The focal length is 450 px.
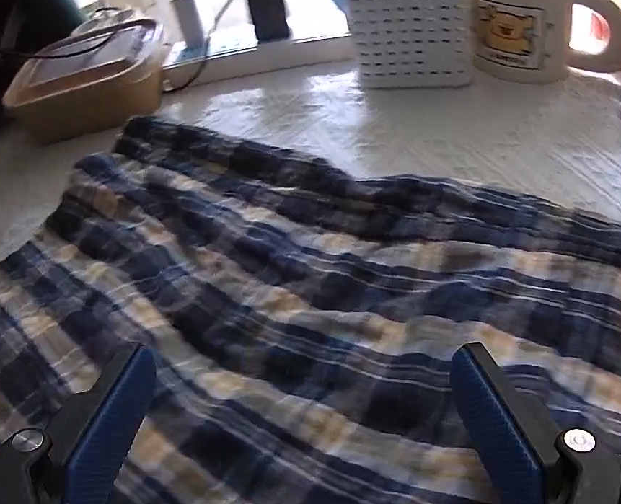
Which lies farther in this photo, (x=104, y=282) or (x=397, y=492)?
(x=104, y=282)

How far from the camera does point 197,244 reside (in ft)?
0.69

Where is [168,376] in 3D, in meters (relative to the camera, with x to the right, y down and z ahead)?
(-0.057, 0.051, 0.169)

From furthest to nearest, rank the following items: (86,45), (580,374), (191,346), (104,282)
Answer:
1. (86,45)
2. (104,282)
3. (191,346)
4. (580,374)

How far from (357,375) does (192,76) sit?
0.34 m

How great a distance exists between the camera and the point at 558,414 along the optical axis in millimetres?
111

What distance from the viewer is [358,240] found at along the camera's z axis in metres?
0.20

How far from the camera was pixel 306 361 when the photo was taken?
0.16 m

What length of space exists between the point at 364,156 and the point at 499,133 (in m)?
0.10

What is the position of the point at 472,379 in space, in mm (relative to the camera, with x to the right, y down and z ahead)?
(40, 32, 101)

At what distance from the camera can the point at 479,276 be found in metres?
0.16

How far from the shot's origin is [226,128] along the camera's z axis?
33.4 centimetres

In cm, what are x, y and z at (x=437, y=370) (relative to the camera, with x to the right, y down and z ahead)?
(4.3, 4.0, 14.2)

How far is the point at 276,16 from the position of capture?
0.36m

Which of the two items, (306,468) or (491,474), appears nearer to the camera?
(491,474)

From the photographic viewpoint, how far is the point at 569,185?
230 millimetres

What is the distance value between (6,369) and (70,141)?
259mm

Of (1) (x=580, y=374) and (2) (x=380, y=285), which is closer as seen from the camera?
(1) (x=580, y=374)

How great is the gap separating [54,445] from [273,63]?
0.38 meters

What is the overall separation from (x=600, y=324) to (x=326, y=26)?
1.171 ft

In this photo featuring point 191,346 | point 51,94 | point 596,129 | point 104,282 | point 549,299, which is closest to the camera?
point 549,299

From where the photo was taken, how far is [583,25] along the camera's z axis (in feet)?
0.94

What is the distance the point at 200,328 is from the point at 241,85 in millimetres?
266
